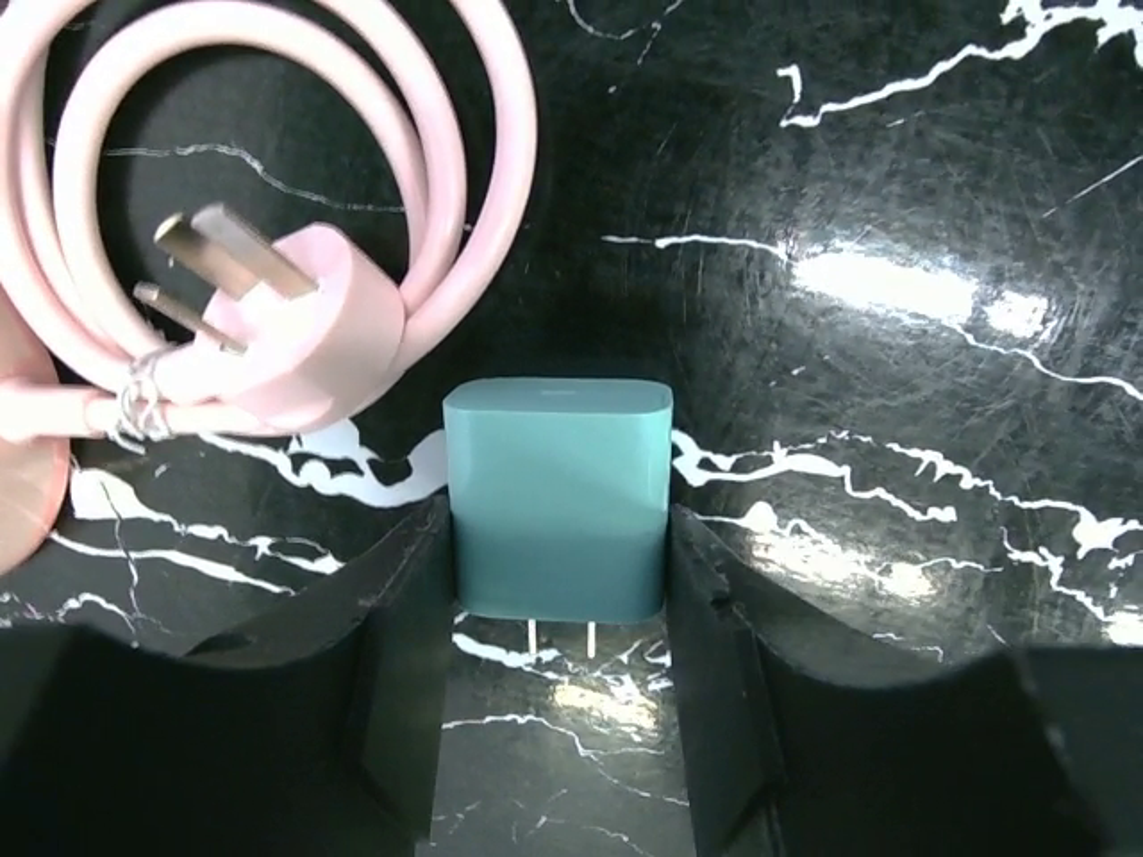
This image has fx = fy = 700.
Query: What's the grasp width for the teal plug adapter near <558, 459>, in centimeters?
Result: 4.0
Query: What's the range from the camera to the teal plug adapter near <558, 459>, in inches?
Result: 4.9
